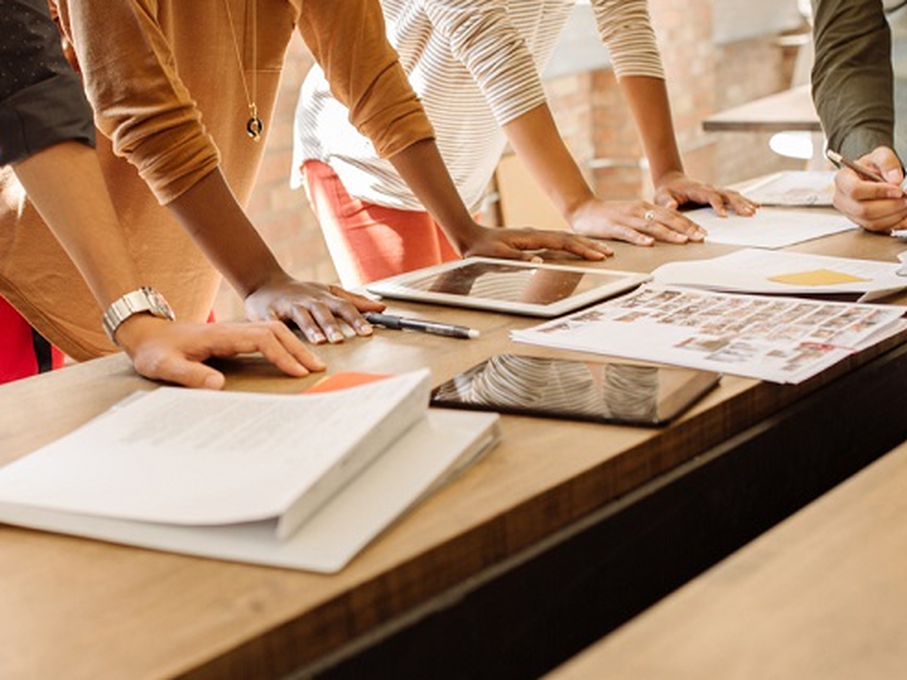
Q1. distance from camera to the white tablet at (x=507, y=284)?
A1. Approx. 174.0 centimetres.

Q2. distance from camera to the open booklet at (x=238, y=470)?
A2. Approx. 128.0 centimetres.

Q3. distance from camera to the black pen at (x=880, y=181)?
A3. Approx. 195.1 centimetres.

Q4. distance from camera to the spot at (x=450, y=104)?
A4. Approx. 217.2 centimetres.

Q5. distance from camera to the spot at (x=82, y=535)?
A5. Approx. 126.5 centimetres.

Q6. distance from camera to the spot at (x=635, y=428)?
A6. Approx. 138.3 centimetres.

